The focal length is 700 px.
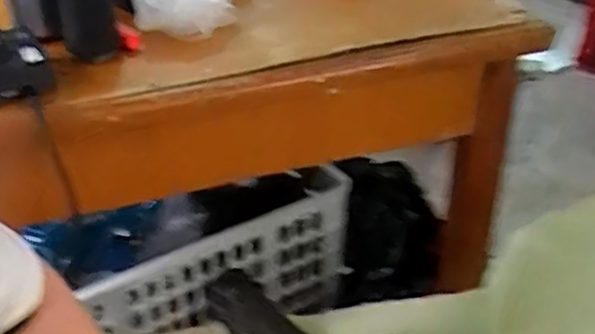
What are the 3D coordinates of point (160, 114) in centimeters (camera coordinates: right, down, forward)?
(-11.6, -4.4, 58.9)

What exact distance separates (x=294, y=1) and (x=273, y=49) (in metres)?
0.057

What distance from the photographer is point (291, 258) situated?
100.2cm

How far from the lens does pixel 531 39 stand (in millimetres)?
636

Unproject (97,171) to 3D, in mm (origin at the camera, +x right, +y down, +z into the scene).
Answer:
(-159, 3, 550)

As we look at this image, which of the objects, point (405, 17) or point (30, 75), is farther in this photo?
point (405, 17)

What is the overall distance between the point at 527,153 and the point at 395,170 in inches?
12.55

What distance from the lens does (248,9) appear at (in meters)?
0.805

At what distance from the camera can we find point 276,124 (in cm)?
65.1

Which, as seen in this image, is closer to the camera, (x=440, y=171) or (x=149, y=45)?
(x=149, y=45)

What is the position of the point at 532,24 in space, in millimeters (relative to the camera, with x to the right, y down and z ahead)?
(208, -126, 646)

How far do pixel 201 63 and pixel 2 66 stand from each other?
0.166 metres

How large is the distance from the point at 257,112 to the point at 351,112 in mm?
86

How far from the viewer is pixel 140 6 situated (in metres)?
0.662

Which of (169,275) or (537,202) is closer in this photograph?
(169,275)

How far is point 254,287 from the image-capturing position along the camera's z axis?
2.883ft

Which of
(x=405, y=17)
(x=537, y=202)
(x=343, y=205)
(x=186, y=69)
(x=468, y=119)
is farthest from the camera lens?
(x=537, y=202)

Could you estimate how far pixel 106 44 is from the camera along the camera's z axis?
25.17 inches

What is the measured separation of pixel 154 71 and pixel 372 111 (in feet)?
0.656

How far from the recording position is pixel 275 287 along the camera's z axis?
1.010 m

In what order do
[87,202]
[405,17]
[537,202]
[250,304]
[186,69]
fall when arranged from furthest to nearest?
1. [537,202]
2. [250,304]
3. [405,17]
4. [186,69]
5. [87,202]

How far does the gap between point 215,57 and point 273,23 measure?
193mm

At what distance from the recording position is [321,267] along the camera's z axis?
3.410ft
